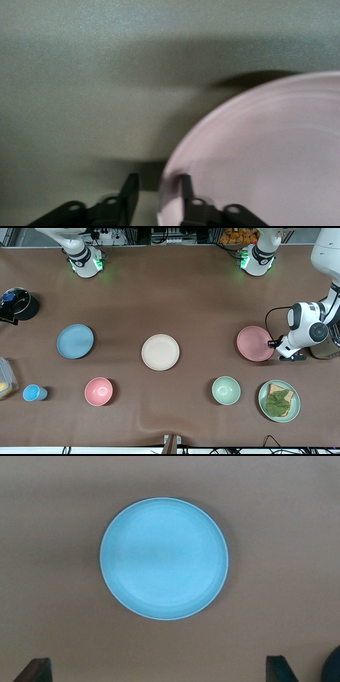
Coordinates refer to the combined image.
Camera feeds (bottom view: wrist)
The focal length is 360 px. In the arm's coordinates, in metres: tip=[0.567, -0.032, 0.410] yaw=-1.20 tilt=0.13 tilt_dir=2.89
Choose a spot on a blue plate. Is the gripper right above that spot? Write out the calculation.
Blue plate: at (162, 557)
Going straight down, the gripper lands at: (194, 511)
Offset right in the picture ~ -0.050 m
Offset up in the picture ~ -0.077 m
Picture right, in the arm's axes = (cos(yaw), sin(yaw)) = (cos(-1.20), sin(-1.20)) = (0.362, -0.932)
Picture up, in the arm's axes = (-sin(yaw), cos(yaw)) = (0.932, 0.362)
Move = offset right * picture right + offset up * picture up = -0.050 * (0.362, -0.932) + (-0.077) * (0.932, 0.362) = (-0.090, 0.019) m
New position = tip + move = (0.567, -0.032) + (-0.090, 0.019) = (0.477, -0.013) m
Distance to move = sqrt((-0.090)**2 + 0.019**2) = 0.092 m
Lined up (within 0.02 m)? 0.092 >= 0.02, so no
